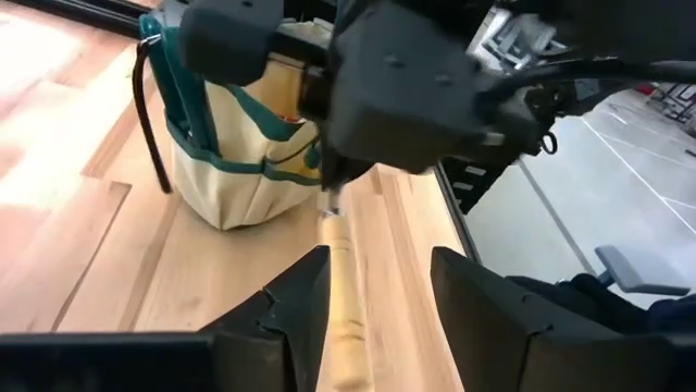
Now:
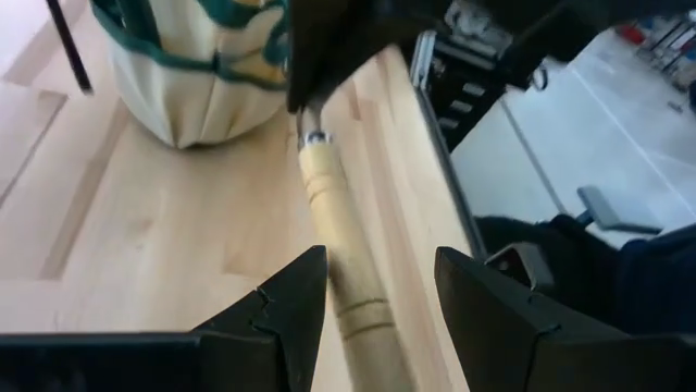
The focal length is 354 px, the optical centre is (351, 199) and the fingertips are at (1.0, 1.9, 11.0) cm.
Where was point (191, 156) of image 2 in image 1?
[233, 236]
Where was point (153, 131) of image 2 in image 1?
[204, 217]
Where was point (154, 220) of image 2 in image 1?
[202, 298]
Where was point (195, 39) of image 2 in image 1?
[247, 149]
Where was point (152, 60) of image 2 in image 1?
[211, 165]
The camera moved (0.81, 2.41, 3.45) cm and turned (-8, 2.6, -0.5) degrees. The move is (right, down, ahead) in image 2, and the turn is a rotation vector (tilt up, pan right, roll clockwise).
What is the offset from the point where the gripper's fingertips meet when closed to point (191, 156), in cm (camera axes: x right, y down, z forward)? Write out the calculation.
In image 1: (233, 236)
Lens distortion: small
Without the rotation = (233, 236) rotated by (8, -2.6, 0.5) degrees = (215, 186)
Disparity in y = 186 - 156 = 30 px
Pixels from centre = 186 - 199 = -13 px
Depth = (focal length · move down - pixels from centre · move ahead) / disparity = (354 · 2.41 - (-13) · 3.45) / 30 = (853.14 - (-44.85)) / 30 = 897.99 / 30 = 29.9 cm
Right of the camera = (x - centre x) · depth / focal length = (191 - 351) · 29.9 / 354 = -13.5 cm
Down from the camera = (y - centre y) · depth / focal length = (156 - 199) · 29.9 / 354 = -3.6 cm
From the fingertips = (right, down, depth) - fingertips = (-13.5, -3.6, 29.9) - (1.0, 1.9, 11.0) = (-14.5, -5.5, 18.9) cm
Would the fingertips close on that exact spot? no
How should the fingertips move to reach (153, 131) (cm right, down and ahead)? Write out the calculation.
In image 1: (204, 217)
Lens distortion: small
Without the rotation = (204, 217) rotated by (8, -2.6, 0.5) degrees = (184, 166)
Disparity in y = 166 - 131 = 35 px
Pixels from centre = 166 - 199 = -33 px
Depth = (focal length · move down - pixels from centre · move ahead) / disparity = (354 · 2.41 - (-33) · 3.45) / 35 = (853.14 - (-113.85)) / 35 = 966.99 / 35 = 27.6 cm
Right of the camera ≈ -15.6 cm
Down from the camera ≈ -5.4 cm
From the fingertips = (right, down, depth) - fingertips = (-15.6, -5.4, 27.6) - (1.0, 1.9, 11.0) = (-16.6, -7.3, 16.6) cm
Would the fingertips close on that exact spot? no
